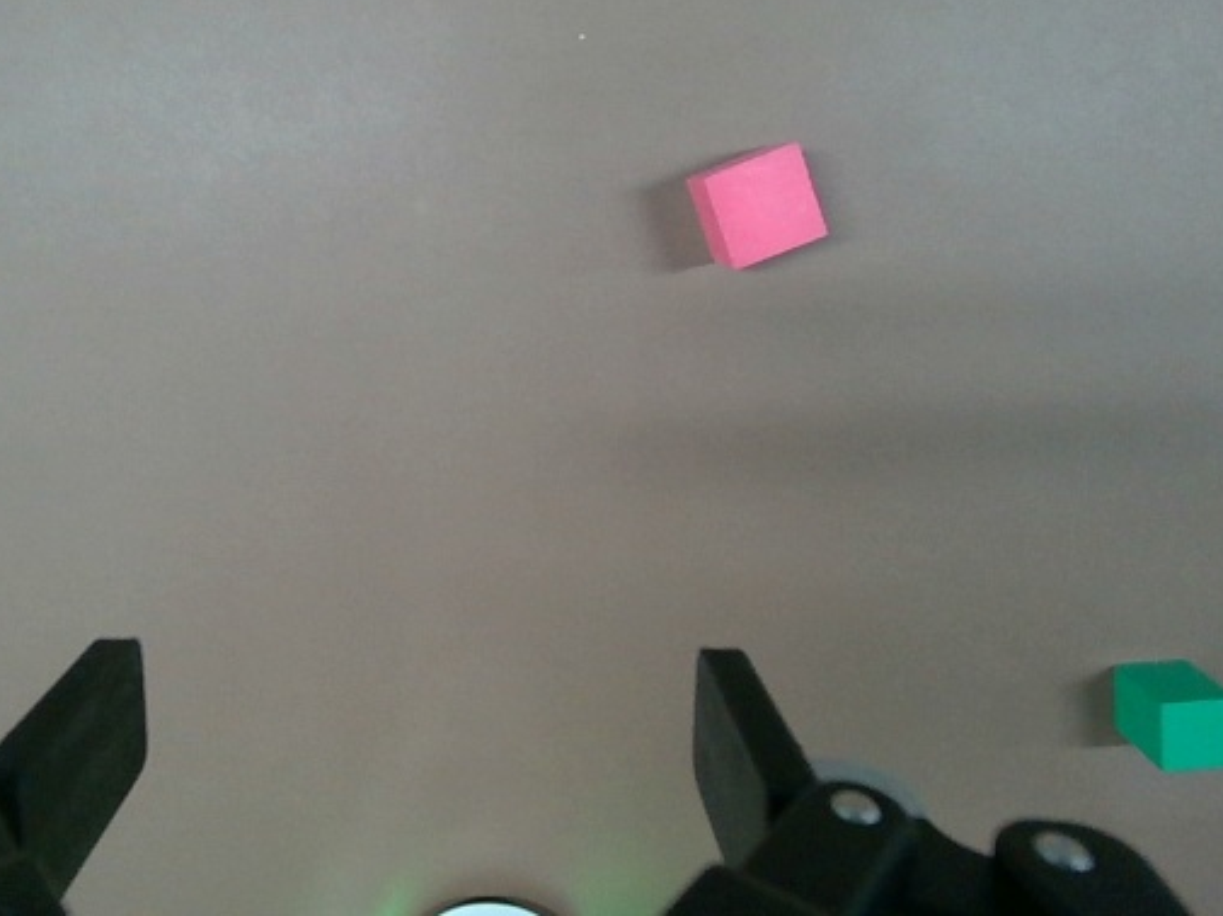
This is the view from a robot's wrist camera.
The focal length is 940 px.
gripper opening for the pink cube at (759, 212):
6.6 cm.
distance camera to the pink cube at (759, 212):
56.0 cm.
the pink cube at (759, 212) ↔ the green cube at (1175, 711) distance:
43.7 cm.
